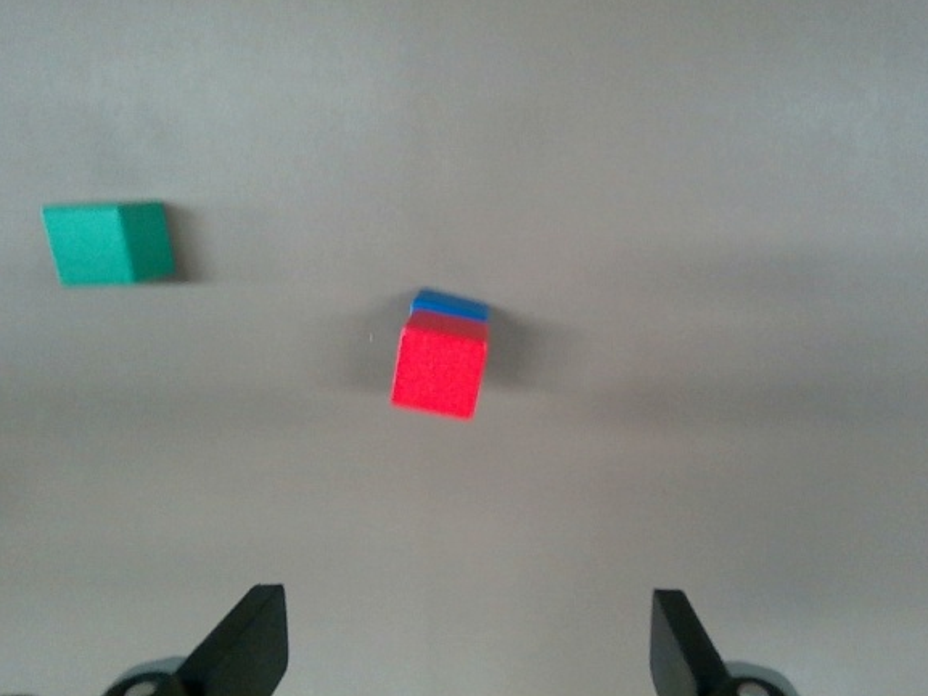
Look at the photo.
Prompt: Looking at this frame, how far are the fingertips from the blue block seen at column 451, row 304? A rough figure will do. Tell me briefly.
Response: 278 mm away.

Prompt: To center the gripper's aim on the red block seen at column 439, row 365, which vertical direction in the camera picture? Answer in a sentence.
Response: Shift up, then it points at the red block seen at column 439, row 365.

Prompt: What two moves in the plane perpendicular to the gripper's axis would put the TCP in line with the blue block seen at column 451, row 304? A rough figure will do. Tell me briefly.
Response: Shift 31 mm left and 79 mm up.

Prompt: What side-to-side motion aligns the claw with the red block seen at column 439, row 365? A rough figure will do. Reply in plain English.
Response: Roughly 32 mm left for the red block seen at column 439, row 365.

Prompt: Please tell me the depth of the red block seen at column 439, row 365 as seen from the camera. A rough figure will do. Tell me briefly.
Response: It's roughly 360 mm from the lens.

